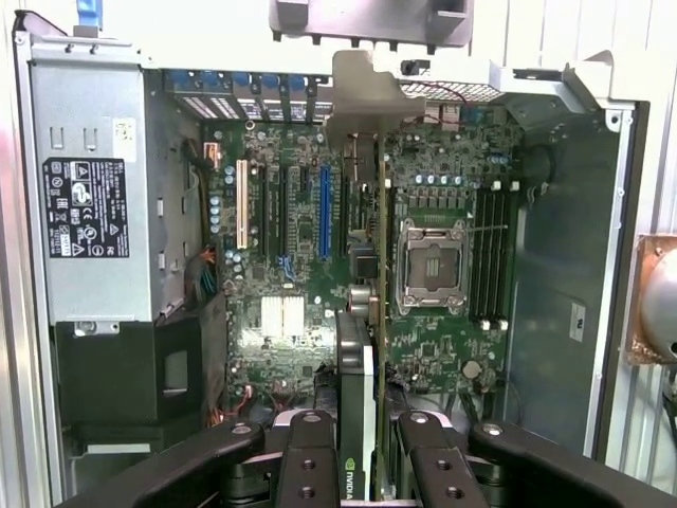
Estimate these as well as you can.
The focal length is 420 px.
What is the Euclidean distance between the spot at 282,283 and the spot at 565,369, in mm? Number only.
273
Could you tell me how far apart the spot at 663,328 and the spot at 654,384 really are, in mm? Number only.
92
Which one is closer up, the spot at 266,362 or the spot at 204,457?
spot at 204,457
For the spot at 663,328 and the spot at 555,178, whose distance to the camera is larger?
spot at 663,328
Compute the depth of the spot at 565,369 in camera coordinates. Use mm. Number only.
356
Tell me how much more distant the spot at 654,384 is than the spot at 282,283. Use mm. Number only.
85
